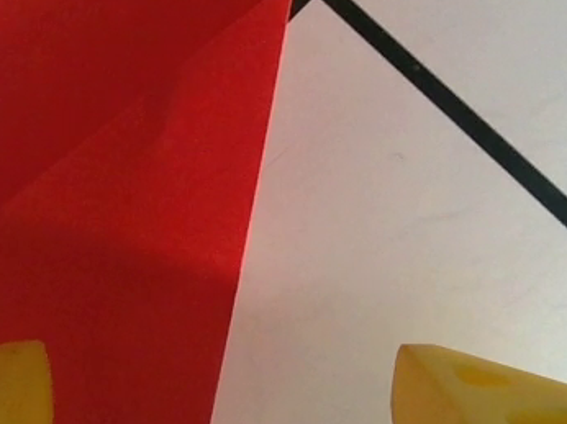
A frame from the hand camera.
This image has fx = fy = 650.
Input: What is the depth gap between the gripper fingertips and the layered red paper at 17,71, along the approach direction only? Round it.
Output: 6 centimeters.
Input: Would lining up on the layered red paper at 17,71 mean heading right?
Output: Nope.
